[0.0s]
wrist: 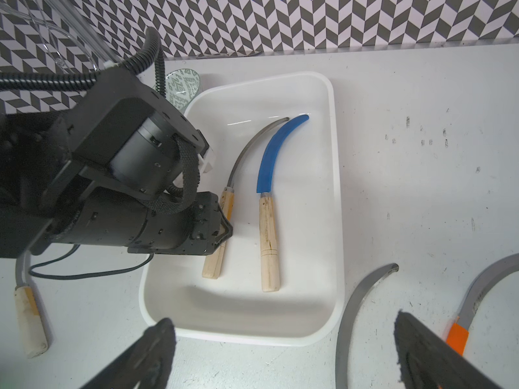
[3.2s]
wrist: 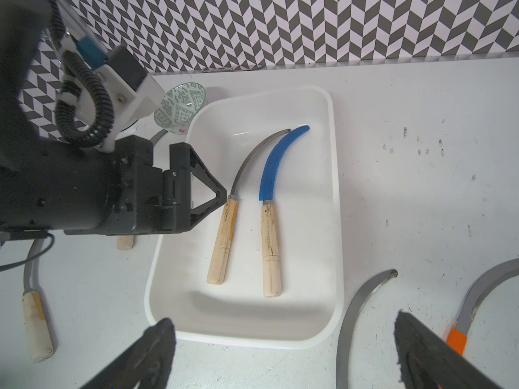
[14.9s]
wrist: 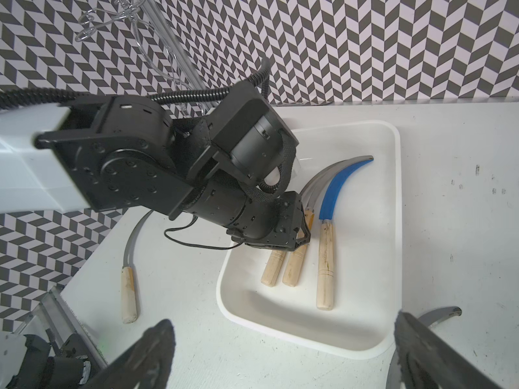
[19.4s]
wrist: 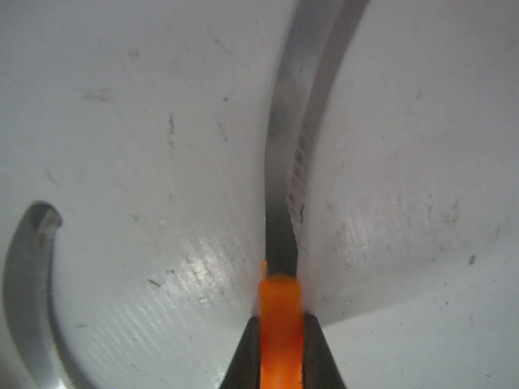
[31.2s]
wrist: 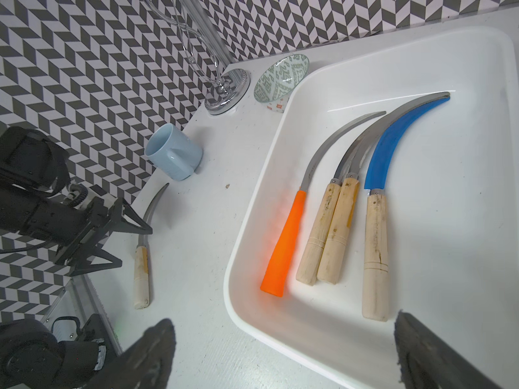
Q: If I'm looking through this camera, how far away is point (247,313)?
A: 224 millimeters.
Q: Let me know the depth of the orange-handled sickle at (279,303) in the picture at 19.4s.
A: 77 millimeters.
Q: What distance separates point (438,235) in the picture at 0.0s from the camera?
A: 269 millimeters.
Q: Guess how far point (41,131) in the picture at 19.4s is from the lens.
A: 68 millimeters.
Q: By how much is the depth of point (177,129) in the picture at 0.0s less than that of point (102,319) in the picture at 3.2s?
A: 204 millimeters.
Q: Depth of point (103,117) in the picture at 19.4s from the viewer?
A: 66 millimeters.
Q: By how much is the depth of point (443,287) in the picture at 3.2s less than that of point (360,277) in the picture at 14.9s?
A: 60 millimeters.
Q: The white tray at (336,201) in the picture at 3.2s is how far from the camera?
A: 267 millimeters.
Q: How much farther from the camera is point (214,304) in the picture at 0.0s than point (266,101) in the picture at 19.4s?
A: 234 millimeters.
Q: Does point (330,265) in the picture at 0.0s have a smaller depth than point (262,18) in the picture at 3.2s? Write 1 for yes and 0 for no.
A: 1
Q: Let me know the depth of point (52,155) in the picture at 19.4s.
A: 70 millimeters.
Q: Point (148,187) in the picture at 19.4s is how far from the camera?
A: 73 millimeters.
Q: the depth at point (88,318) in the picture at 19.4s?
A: 91 millimeters.
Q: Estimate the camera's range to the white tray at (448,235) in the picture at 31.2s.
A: 210 millimeters.
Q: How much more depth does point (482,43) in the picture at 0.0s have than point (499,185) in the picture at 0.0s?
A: 104 millimeters.
